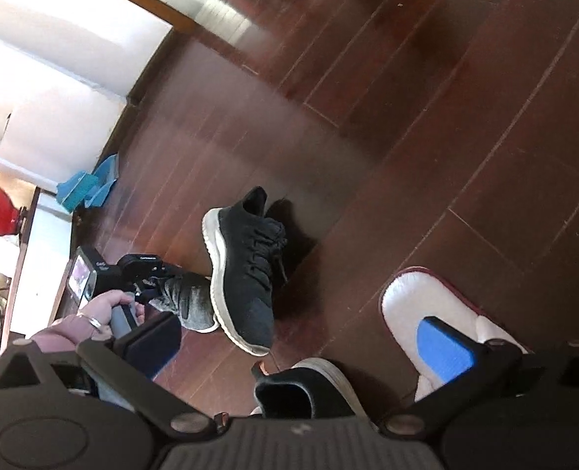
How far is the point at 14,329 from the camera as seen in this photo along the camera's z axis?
56.22 inches

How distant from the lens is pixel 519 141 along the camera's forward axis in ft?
1.21

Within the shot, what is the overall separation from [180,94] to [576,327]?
127.1 cm

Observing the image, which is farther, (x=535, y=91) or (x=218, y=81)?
(x=218, y=81)

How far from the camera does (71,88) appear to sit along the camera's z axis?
52.68 inches

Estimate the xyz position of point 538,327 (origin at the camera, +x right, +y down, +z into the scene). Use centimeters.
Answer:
(25.3, 9.5, 30.2)

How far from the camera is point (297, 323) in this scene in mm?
538

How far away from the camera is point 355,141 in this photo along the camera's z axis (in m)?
0.56

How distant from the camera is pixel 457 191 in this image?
415mm

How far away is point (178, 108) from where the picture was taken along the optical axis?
3.759 ft

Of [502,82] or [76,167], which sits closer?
[502,82]

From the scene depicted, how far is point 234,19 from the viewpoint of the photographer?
1.08 meters

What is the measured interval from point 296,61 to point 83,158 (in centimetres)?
129.9

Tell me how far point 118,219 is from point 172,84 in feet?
1.84

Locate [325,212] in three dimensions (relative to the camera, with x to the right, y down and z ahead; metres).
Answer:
(0.055, -0.034, 0.557)

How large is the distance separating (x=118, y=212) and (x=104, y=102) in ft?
1.96

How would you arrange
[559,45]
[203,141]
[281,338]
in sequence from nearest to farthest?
[559,45] < [281,338] < [203,141]

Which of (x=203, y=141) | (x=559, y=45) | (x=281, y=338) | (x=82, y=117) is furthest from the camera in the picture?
(x=82, y=117)

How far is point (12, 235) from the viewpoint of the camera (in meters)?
1.25

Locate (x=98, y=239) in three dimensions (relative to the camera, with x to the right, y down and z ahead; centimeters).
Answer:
(-81.3, 1.9, 140.2)

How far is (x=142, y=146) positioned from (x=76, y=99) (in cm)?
49.4

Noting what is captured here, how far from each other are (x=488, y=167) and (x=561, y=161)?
95mm

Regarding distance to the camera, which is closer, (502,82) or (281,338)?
(502,82)
